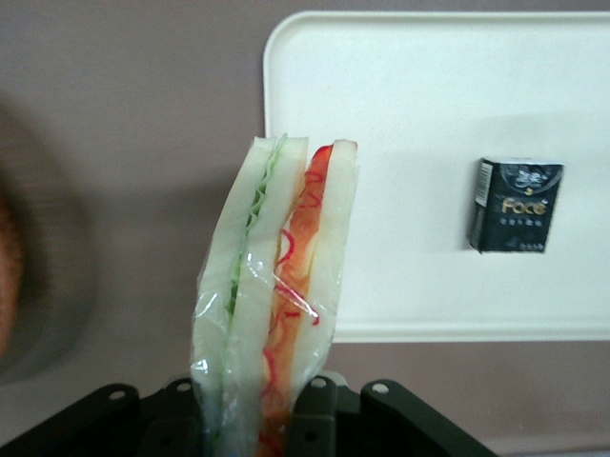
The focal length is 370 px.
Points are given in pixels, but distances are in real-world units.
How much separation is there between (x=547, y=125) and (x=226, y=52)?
254 millimetres

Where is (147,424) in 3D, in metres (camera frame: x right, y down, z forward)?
(-0.043, 0.051, 0.099)

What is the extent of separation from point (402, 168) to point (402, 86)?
62mm

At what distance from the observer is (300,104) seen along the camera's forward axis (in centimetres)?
28.2

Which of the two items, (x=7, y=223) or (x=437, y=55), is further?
(x=7, y=223)

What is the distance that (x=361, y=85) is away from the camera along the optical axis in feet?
0.913

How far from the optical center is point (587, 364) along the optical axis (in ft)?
1.179

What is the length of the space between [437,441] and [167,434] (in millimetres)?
65

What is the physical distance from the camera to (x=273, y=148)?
0.164 m

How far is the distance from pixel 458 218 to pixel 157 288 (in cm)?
27.1

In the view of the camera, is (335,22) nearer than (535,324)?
Yes

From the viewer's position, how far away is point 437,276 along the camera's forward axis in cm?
32.9

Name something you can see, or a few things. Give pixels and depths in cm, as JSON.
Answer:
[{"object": "sandwich", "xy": [276, 285], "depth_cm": 11.5}]

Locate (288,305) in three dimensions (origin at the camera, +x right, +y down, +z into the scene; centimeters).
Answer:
(-0.6, 2.2, 11.2)

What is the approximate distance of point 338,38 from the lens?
0.881 ft

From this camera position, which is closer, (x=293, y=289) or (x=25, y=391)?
(x=293, y=289)

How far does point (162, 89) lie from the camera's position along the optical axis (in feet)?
0.920

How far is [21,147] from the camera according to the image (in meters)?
0.292
